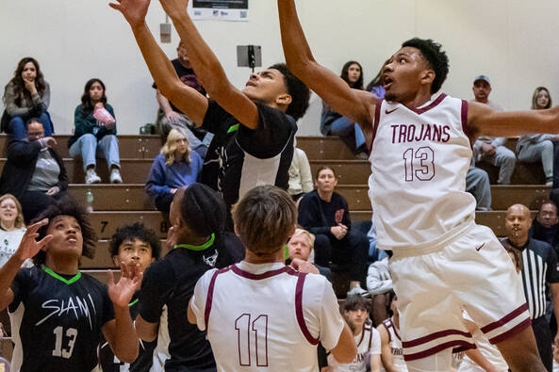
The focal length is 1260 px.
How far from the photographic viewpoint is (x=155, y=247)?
218 inches

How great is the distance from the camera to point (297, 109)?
5439 millimetres

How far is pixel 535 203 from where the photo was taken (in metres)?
15.3

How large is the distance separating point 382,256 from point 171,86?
27.4 feet

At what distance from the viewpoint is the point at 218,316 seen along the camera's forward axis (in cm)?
420

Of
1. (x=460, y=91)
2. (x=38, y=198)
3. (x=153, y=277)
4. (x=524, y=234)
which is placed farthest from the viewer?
(x=460, y=91)

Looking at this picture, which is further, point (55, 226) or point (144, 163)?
point (144, 163)

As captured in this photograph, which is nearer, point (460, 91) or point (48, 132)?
point (48, 132)

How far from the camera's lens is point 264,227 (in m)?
4.18

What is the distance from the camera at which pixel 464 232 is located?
16.2ft

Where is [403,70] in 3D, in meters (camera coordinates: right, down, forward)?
(0.50, -0.47, 5.15)

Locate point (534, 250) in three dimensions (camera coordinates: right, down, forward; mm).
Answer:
(1810, 459, 9100)

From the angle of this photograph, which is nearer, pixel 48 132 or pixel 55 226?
pixel 55 226

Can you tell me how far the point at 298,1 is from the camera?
17099 millimetres

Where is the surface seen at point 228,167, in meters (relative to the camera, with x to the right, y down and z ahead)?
(-0.20, -0.07, 5.01)

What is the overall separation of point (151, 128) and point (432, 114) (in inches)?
432

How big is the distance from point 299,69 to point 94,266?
8.39 m

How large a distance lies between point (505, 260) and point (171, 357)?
1366mm

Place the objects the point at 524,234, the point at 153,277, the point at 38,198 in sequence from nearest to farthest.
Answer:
the point at 153,277, the point at 524,234, the point at 38,198

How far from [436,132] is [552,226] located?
8396 mm

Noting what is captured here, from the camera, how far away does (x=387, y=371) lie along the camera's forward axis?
11482 millimetres

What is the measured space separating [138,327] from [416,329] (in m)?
1.12

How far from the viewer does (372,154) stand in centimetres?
513
